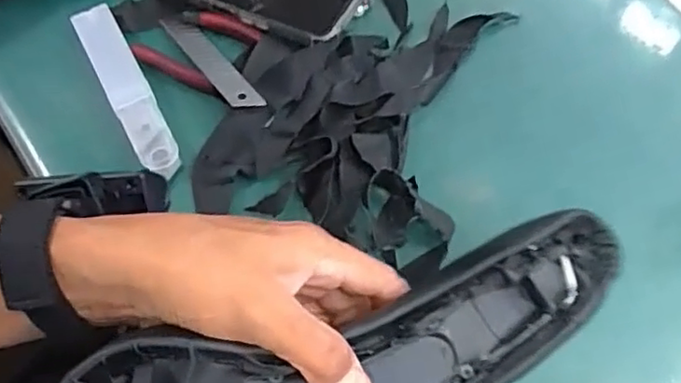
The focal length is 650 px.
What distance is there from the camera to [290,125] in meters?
0.38

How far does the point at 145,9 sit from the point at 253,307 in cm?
27.1

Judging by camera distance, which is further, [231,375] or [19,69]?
[19,69]

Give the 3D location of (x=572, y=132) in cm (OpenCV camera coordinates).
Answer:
(13.9, -3.4, 40.1)

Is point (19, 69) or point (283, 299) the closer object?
point (283, 299)

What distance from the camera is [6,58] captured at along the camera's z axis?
0.42m

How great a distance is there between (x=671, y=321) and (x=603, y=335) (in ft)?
0.13

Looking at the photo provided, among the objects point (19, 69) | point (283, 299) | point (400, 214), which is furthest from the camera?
point (19, 69)

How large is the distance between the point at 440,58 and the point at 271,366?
9.44 inches

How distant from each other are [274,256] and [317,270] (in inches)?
0.84

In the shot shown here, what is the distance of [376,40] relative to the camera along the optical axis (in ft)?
1.37

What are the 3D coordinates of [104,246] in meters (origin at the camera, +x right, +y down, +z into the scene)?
(-0.091, 0.022, 0.244)

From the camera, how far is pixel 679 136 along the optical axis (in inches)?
15.55

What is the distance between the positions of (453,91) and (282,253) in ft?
0.63

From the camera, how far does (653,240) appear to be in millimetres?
364

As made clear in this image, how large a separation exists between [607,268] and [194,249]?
0.17 meters

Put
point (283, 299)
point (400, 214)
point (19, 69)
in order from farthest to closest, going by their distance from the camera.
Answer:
point (19, 69)
point (400, 214)
point (283, 299)

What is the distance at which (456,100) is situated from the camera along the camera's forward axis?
403 millimetres

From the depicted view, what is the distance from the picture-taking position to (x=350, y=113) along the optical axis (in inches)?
14.75

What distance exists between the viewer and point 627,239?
363 mm

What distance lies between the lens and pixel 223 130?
38.3 centimetres

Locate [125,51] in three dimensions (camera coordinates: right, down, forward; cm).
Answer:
(-13.5, -8.6, 40.6)
